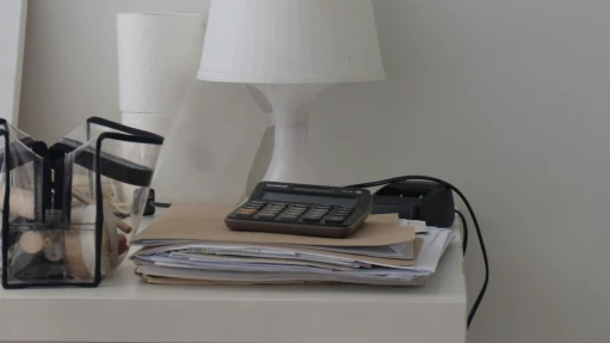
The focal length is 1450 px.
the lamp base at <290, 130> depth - 156 cm
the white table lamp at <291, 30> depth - 149 cm
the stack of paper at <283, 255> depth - 130 cm
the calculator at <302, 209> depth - 135 cm
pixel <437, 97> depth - 168 cm
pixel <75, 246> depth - 130 cm
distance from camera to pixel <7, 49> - 163 cm
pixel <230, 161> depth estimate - 162 cm
